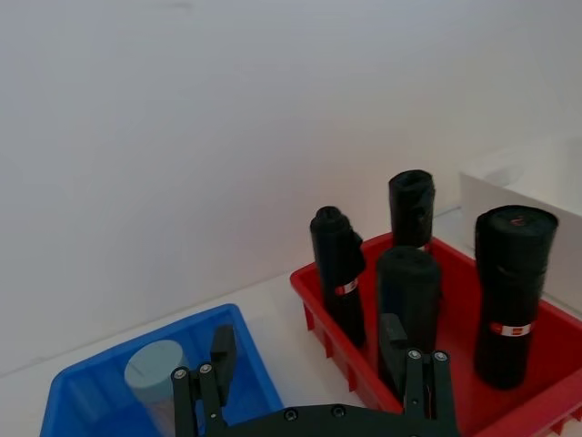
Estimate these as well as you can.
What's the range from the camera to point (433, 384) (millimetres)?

Close to 145 millimetres.

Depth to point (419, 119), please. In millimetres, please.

Looks like 509 millimetres.

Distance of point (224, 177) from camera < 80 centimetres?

Yes.

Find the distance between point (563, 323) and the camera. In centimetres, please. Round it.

I'd estimate 29 centimetres.

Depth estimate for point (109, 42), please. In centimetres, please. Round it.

Point (109, 42) sits about 34 centimetres away.

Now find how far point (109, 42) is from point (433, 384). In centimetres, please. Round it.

roughly 38 centimetres

